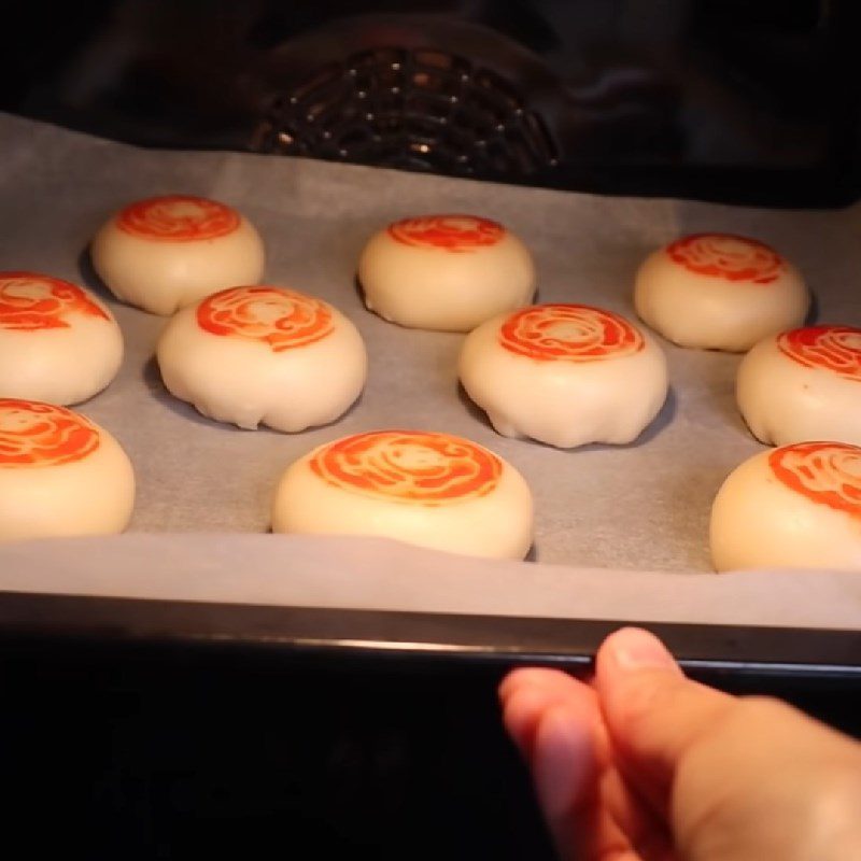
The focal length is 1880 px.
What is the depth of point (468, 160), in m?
0.63
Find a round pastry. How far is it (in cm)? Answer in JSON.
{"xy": [408, 493], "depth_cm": 46.6}
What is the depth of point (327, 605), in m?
0.39
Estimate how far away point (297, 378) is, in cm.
53.5
